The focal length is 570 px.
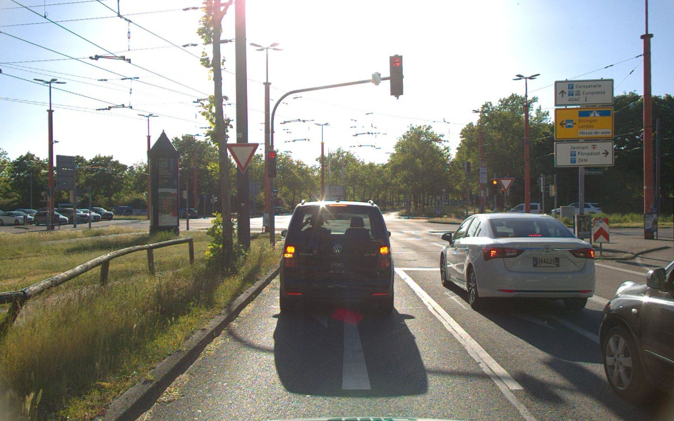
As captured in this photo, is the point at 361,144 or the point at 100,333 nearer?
the point at 100,333

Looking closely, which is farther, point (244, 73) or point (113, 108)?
point (113, 108)

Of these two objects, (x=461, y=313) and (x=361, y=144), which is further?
(x=361, y=144)

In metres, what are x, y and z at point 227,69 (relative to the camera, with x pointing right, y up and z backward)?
(-2.52, 2.87, -12.44)

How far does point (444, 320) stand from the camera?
789 centimetres

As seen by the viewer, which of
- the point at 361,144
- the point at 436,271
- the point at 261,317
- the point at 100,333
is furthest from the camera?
the point at 361,144

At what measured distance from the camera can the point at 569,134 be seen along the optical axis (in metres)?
22.4

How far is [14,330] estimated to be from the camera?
4.35 meters

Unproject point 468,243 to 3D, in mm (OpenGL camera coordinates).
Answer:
(2120, -584, -9541)

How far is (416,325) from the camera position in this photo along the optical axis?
7737 mm

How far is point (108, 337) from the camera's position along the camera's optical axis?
556cm

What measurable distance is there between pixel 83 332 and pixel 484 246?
5.70m

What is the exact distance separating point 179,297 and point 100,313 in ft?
7.56

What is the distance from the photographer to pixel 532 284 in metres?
8.08

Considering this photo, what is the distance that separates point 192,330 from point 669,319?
4659 millimetres

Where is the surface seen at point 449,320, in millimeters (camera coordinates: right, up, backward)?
(1485, -1504, -7865)

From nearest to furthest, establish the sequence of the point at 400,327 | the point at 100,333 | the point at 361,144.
the point at 100,333
the point at 400,327
the point at 361,144

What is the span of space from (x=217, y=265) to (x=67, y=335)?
5.99 metres

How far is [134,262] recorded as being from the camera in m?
15.1

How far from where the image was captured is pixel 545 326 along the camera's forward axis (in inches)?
298

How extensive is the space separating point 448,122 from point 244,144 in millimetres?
22063

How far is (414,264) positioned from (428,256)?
100 inches

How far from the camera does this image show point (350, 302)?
882cm
